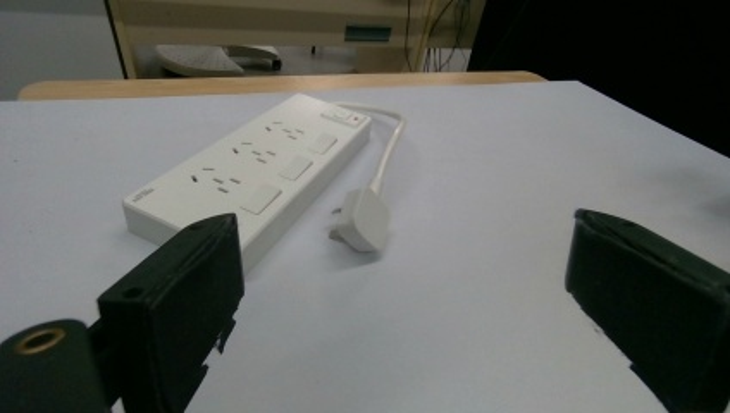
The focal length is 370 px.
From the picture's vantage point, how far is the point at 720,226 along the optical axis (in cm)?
36.7

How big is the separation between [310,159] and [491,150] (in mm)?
218

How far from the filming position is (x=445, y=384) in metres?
0.194

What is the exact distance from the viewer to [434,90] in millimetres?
520

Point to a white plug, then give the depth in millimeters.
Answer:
[362, 222], 241 millimeters

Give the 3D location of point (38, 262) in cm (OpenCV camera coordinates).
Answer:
(-18.5, 3.2, 21.0)

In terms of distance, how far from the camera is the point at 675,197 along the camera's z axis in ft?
1.307

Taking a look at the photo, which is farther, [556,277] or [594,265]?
[556,277]

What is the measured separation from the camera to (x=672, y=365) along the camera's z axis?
6.5 centimetres

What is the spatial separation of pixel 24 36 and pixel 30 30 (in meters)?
0.026

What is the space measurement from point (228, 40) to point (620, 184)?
1.395m

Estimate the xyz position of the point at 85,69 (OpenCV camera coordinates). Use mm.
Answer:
(-895, -438, 1188)

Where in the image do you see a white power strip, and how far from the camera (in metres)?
(250, 172), 0.269 metres

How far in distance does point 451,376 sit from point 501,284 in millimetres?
84

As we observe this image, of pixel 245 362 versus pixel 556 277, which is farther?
pixel 556 277

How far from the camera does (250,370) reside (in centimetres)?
18.3

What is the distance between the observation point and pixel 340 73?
2218mm

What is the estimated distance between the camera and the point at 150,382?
6.0cm

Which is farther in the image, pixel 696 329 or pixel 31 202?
pixel 31 202
